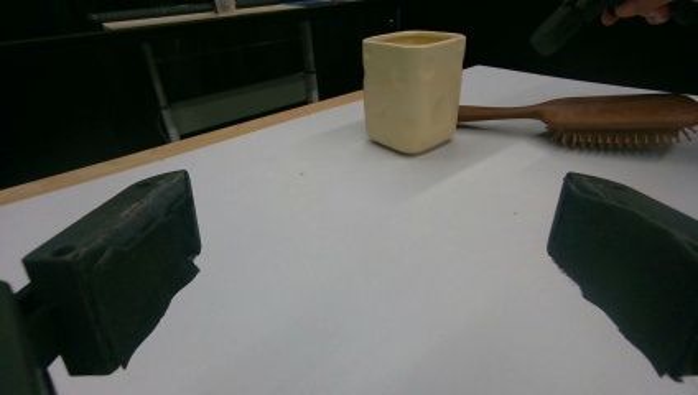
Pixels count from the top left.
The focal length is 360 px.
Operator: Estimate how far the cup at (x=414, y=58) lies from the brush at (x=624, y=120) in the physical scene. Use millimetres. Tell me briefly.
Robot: Close to 214 mm.
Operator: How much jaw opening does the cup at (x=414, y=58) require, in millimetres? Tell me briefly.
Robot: I'd say 98 mm.
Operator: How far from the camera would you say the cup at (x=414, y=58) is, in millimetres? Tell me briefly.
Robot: Around 319 mm.
